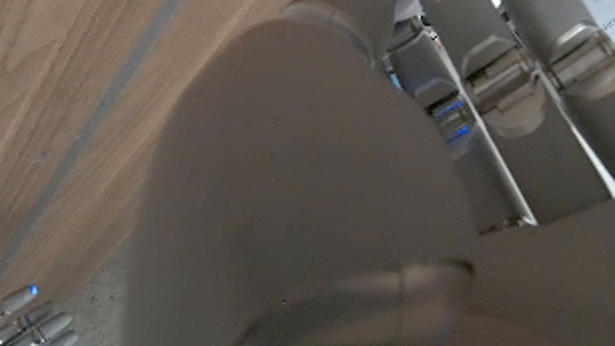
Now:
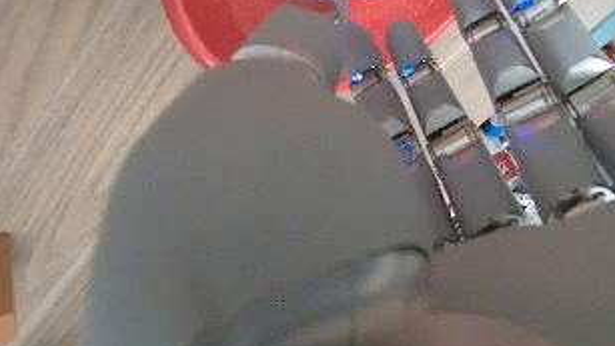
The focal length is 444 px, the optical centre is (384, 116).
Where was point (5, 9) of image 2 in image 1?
out of view
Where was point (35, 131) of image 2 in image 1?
out of view
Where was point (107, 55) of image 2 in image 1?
out of view
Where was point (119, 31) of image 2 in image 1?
out of view
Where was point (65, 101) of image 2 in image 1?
out of view
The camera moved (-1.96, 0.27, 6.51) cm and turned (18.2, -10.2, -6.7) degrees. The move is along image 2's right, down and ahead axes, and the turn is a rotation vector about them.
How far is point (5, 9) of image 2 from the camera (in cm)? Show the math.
Same point in image 1: out of view, so can't triangulate
Depth by eye ≈ 18.6 cm
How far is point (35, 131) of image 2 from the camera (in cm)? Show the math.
Same point in image 1: out of view, so can't triangulate
Depth by eye ≈ 24.0 cm
